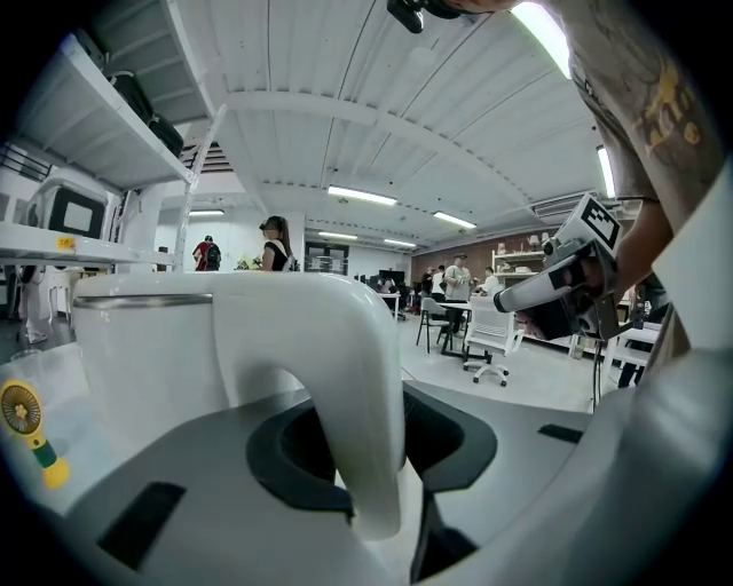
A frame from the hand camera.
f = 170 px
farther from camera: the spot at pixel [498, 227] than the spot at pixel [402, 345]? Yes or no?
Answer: yes
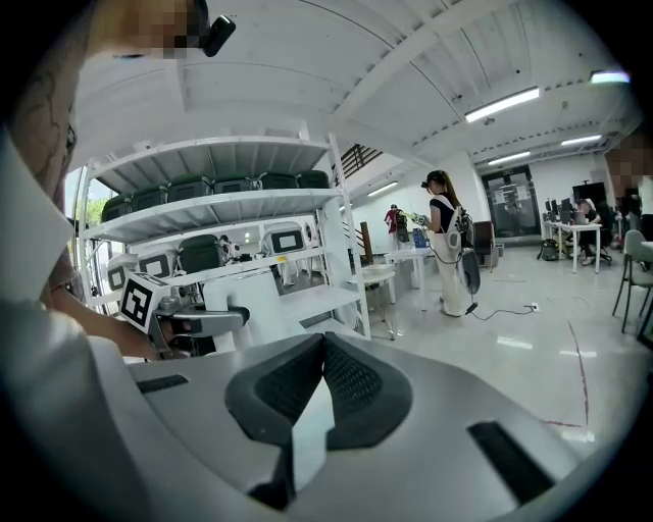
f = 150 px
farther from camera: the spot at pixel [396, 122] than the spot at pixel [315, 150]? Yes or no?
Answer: yes
